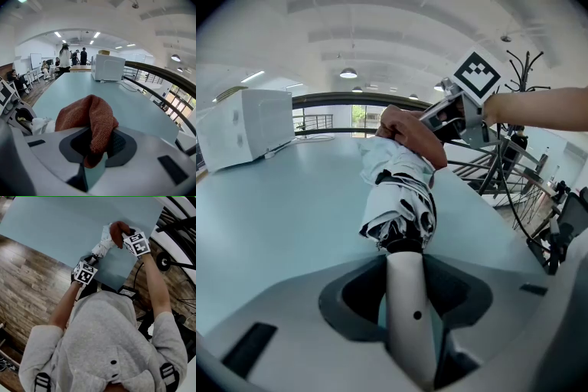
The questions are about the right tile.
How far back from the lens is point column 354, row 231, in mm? I'd estimate 135 mm.
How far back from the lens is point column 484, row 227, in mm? I'd estimate 149 mm.
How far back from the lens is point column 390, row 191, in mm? I'd estimate 103 mm.
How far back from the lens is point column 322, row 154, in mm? I'd estimate 354 mm.
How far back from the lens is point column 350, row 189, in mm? I'd estimate 206 mm.
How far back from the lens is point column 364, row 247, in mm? I'd estimate 119 mm.
